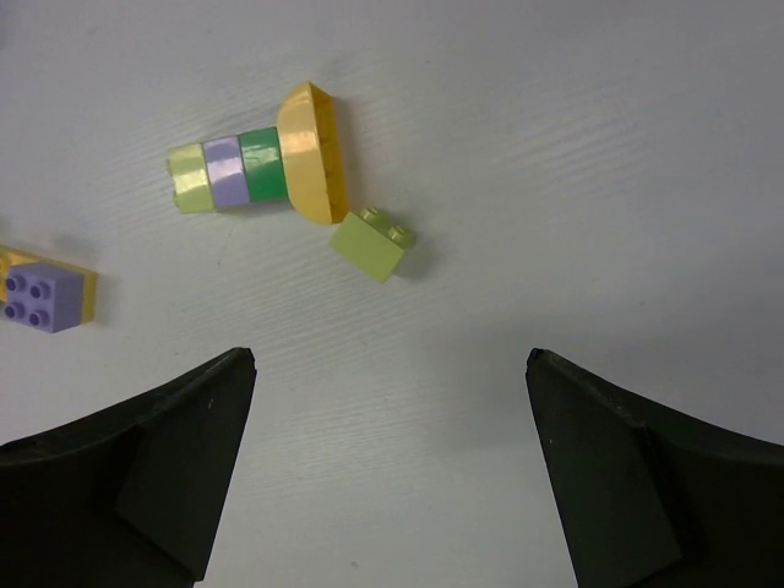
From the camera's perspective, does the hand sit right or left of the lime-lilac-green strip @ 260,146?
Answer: right
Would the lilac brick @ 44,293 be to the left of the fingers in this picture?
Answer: yes
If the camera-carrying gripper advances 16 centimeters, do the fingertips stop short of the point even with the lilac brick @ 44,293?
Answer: no
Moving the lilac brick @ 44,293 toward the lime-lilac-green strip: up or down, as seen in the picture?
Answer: up
